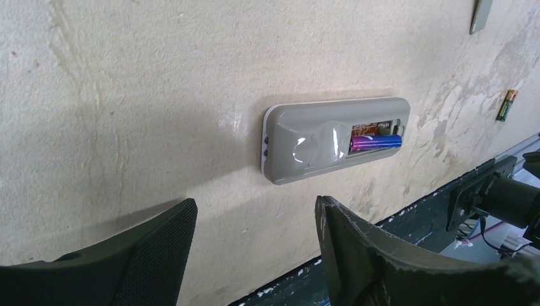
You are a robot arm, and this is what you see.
In which lateral direction, left or right, does the purple battery sit relative to the gripper?

right

Determine if the end effector, advanced 2.3 cm along its pointing direction, would still be short of the purple battery.

Yes

